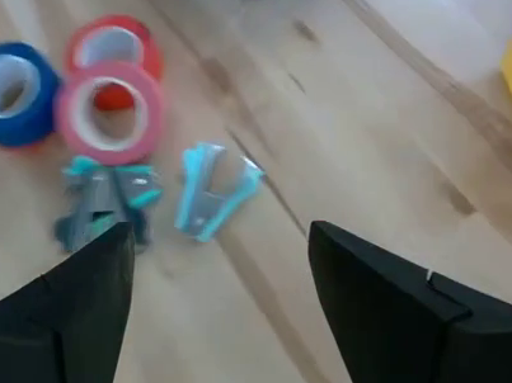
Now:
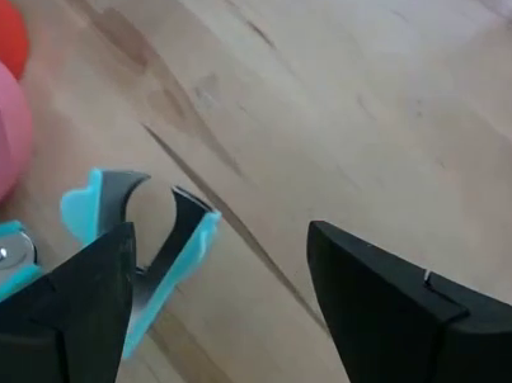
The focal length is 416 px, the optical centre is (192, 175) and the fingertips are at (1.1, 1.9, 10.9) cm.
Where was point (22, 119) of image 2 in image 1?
[164, 111]
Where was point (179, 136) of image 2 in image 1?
[244, 133]
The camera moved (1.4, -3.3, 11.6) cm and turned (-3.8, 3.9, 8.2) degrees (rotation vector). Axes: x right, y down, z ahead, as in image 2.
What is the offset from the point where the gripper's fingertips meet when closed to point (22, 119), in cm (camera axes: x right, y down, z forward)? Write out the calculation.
In image 1: (164, 111)
Lens distortion: small
Corrected for the turn = (164, 111) rotated by (3.8, -3.9, -8.2) degrees = (124, 89)
Parallax in x = 124 - 22 = 102 px
Pixels from centre = 124 - 192 = -68 px
Depth = (focal length * move right - pixels from centre * move ahead) / parallax = (416 * 1.4 - (-68) * 11.6) / 102 = (582.4 - (-788.8)) / 102 = 1371.2 / 102 = 13.4 cm
Right of the camera = (x - centre x) * depth / focal length = (22 - 192) * 13.4 / 416 = -5.5 cm
Down from the camera = (y - centre y) * depth / focal length = (119 - 175) * 13.4 / 416 = -1.8 cm
From the fingertips = (right, down, depth) - fingertips = (-5.5, -1.8, 13.4) - (1.1, 1.9, 10.9) = (-6.6, -3.7, 2.5) cm
Would closing now pinch that exact spot? no
